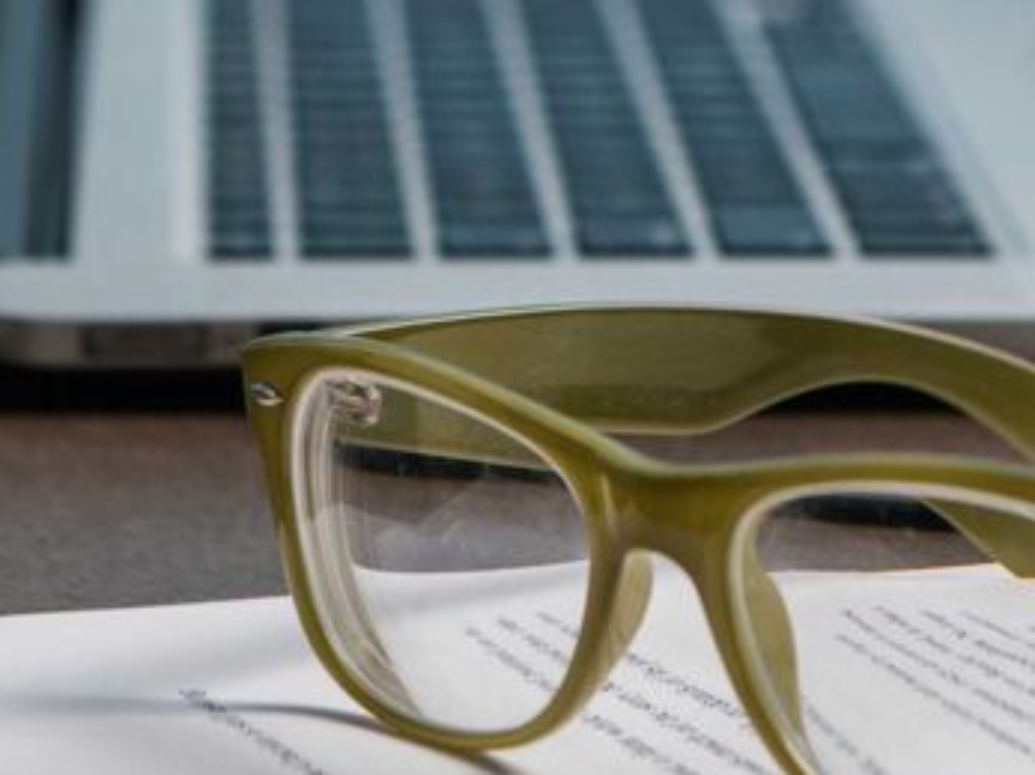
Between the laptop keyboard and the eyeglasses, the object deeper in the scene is the laptop keyboard.
